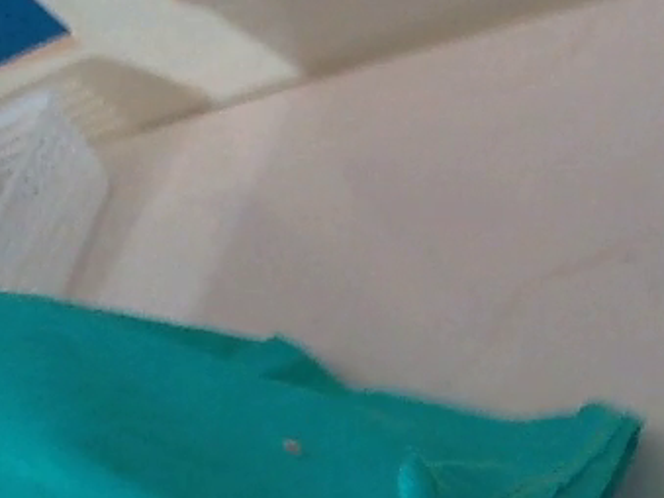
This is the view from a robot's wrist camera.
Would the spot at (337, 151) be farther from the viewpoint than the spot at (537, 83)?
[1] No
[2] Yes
2
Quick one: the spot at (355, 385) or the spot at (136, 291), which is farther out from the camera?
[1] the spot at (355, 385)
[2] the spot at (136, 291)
2
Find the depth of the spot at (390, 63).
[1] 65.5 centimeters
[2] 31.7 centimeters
1
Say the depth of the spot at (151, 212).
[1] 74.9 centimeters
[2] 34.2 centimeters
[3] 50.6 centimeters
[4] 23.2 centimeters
1
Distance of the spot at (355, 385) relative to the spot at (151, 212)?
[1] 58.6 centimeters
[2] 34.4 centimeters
2
